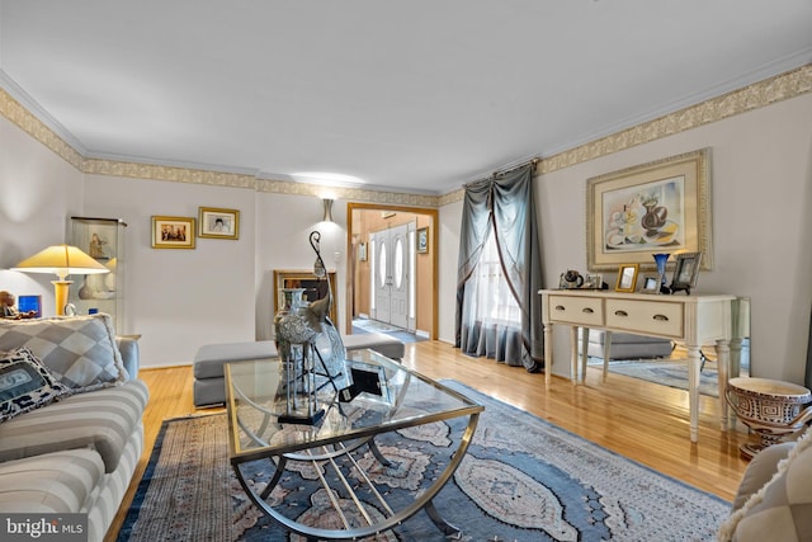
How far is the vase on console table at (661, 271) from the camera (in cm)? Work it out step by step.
Edge pixels: (661, 253), (661, 293)
Actual span: about 28.5 cm
Span in pixels = 293 - 253 = 40 px
Focal length: about 390 px
Distance = focal length * actual span / span in pixels = 390 * 28.5 / 40 = 277.9 cm
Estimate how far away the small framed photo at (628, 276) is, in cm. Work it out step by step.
Edge pixels: (630, 264), (625, 292)
Actual span: about 23.2 cm
Span in pixels = sqrt((630 - 625)^2 + (292 - 264)^2) = 28 px
Distance = focal length * actual span / span in pixels = 390 * 23.2 / 28 = 323.1 cm
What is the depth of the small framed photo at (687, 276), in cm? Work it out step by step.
Edge pixels: (696, 252), (686, 294)
Actual span: about 29.8 cm
Span in pixels = sqrt((696 - 686)^2 + (294 - 252)^2) = 43 px
Distance = focal length * actual span / span in pixels = 390 * 29.8 / 43 = 270.3 cm
